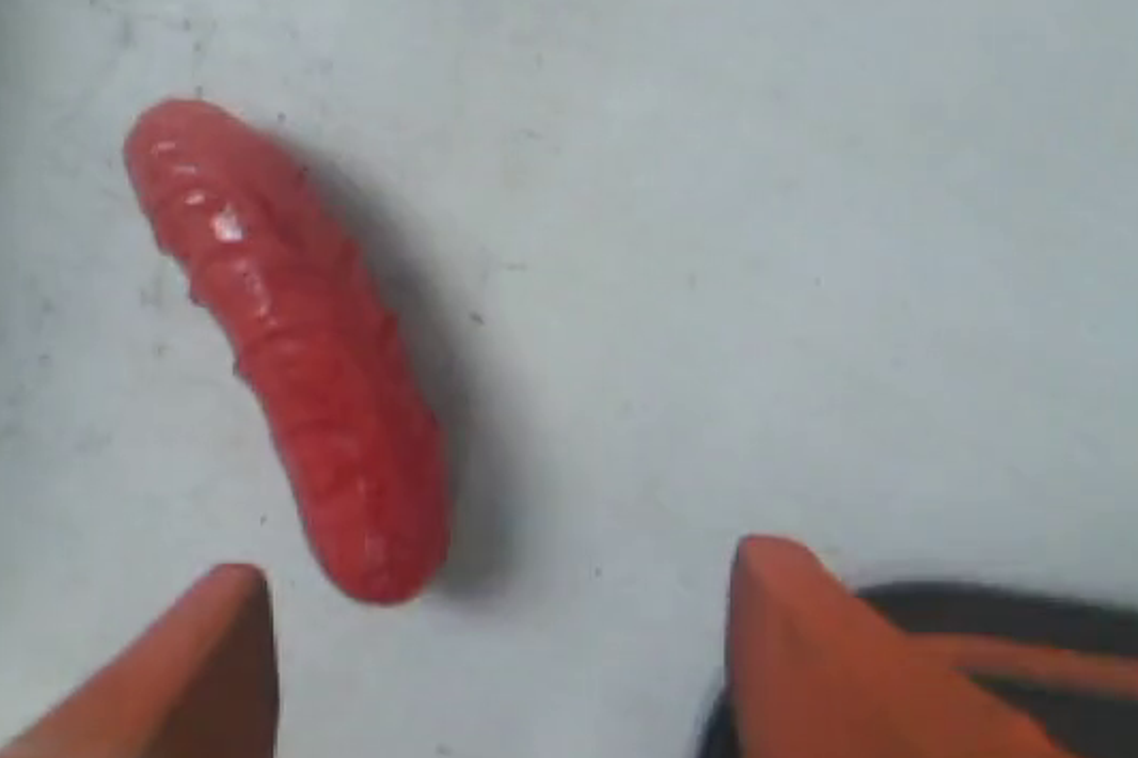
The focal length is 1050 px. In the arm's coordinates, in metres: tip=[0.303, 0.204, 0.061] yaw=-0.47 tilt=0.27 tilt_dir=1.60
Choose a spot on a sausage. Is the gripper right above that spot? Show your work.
Sausage: at (231, 206)
Spot straight below the gripper: (551, 485)
Gap right in the image ≈ -0.050 m
Gap up in the image ≈ 0.048 m
Image right, in the arm's axes = (cos(yaw), sin(yaw)) = (cos(-0.47), sin(-0.47)) = (0.892, -0.453)
Image up, in the arm's axes = (-sin(yaw), cos(yaw)) = (0.453, 0.892)
Move = gap right × image right + gap up × image up = -0.050 × (0.892, -0.453) + 0.048 × (0.453, 0.892) = (-0.023, 0.065) m
Target = tip + move = (0.303, 0.204) + (-0.023, 0.065) = (0.280, 0.269) m
Length of the move = √((-0.023)² + 0.065²) = 0.069 m
Lined up (within 0.02 m)? 0.069 ≥ 0.02, so no
